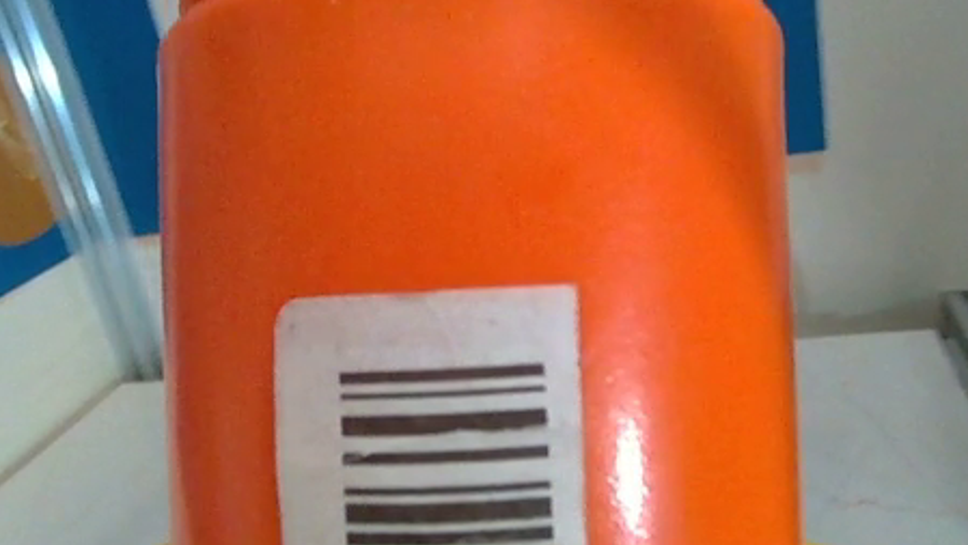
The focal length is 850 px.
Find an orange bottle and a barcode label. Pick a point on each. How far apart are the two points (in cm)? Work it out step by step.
Orange bottle: at (475, 145), depth ≈ 5.2 cm
Barcode label: at (427, 408), depth ≈ 5.2 cm
Gap across the image ≈ 1.6 cm
Depth gap = 5.2 − 5.2 = 0.0 cm
Total distance = √(gap across the image² + depth gap²) = √(1.6² + 0.0²) = 1.6 cm
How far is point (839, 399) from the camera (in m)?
0.548
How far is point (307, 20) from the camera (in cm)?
5.3
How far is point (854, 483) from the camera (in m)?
0.470
